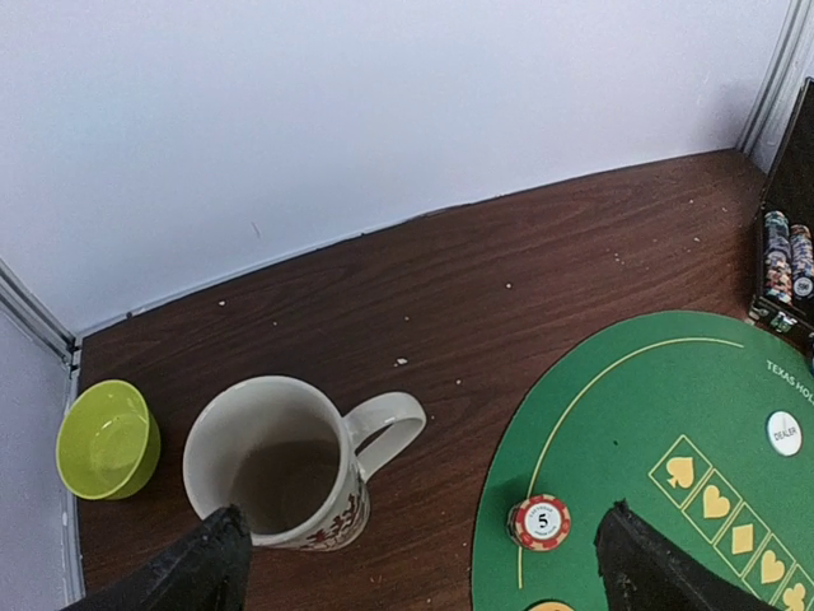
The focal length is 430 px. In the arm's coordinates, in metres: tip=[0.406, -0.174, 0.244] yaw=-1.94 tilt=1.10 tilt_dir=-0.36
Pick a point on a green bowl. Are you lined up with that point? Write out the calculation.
Green bowl: pixel (108, 442)
Where the gripper would land, going straight down: (437, 583)
Error right in the image ≈ -0.314 m
Error up in the image ≈ 0.092 m
Image right, in the arm's axes = (cos(yaw), sin(yaw)) = (cos(-1.94), sin(-1.94)) = (-0.361, -0.933)
Image up, in the arm's axes = (-sin(yaw), cos(yaw)) = (0.933, -0.361)
Move = error right × image right + error up × image up = -0.314 × (-0.361, -0.933) + 0.092 × (0.933, -0.361) = (0.199, 0.260) m
Goal = tip + move = (0.406, -0.174) + (0.199, 0.260) = (0.605, 0.086) m
Length of the move = √(0.199² + 0.260²) = 0.327 m
Lined up (within 0.02 m)? 0.327 ≥ 0.02, so no
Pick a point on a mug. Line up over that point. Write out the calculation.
Mug: pixel (270, 451)
Where the gripper would land, going straight down: (437, 583)
Error right in the image ≈ -0.116 m
Error up in the image ≈ 0.083 m
Image right, in the arm's axes = (cos(yaw), sin(yaw)) = (cos(-1.94), sin(-1.94)) = (-0.361, -0.933)
Image up, in the arm's axes = (-sin(yaw), cos(yaw)) = (0.933, -0.361)
Move = error right × image right + error up × image up = -0.116 × (-0.361, -0.933) + 0.083 × (0.933, -0.361) = (0.119, 0.078) m
Goal = tip + move = (0.406, -0.174) + (0.119, 0.078) = (0.525, -0.096) m
Length of the move = √(0.119² + 0.078²) = 0.142 m
Lined up before moving (within 0.02 m)? 0.142 ≥ 0.02, so no
